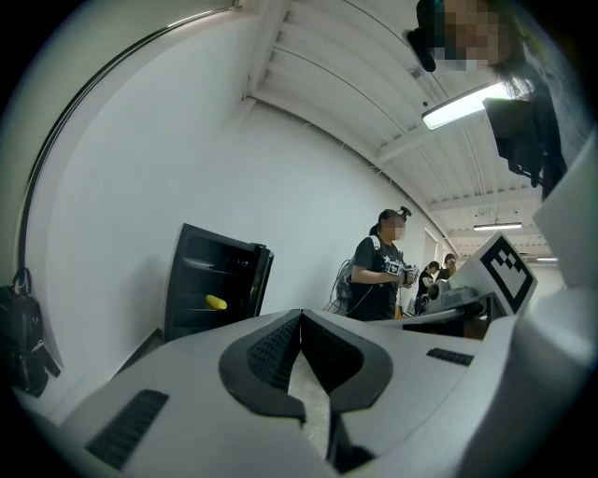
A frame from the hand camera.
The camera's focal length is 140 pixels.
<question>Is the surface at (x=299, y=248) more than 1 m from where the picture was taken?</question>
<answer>Yes</answer>
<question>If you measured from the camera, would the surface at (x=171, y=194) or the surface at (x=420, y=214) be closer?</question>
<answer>The surface at (x=171, y=194) sits closer.</answer>
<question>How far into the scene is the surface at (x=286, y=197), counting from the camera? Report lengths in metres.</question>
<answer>Estimated at 1.39 m.</answer>
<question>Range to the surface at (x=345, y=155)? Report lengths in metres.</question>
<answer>Approximately 1.71 m.</answer>
